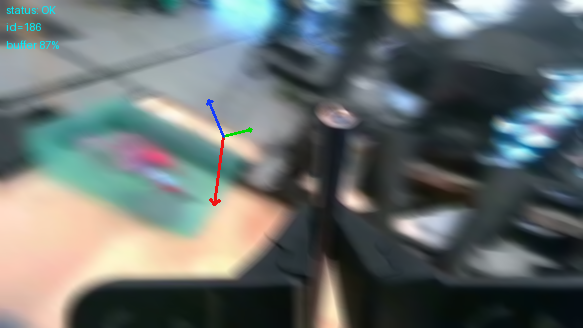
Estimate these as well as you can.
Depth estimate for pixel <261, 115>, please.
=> ~312 cm
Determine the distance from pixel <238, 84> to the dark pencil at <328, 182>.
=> ~373 cm
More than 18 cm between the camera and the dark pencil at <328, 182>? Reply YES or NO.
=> NO
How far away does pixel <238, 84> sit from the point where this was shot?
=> ~360 cm
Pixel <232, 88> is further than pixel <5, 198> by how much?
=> ~305 cm
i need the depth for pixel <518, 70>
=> ~17 cm
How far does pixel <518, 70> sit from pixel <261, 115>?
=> ~303 cm
